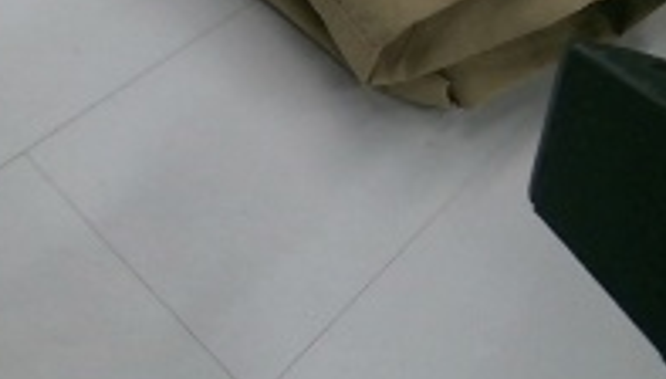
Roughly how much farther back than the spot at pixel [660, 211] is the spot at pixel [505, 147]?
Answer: Approx. 163 mm.
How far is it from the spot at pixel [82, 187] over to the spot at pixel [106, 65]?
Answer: Approx. 45 mm.
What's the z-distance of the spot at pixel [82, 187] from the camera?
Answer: Approx. 195 mm.
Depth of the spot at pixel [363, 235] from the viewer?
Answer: Approx. 217 mm.
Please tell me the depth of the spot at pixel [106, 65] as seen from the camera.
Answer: Approx. 218 mm.
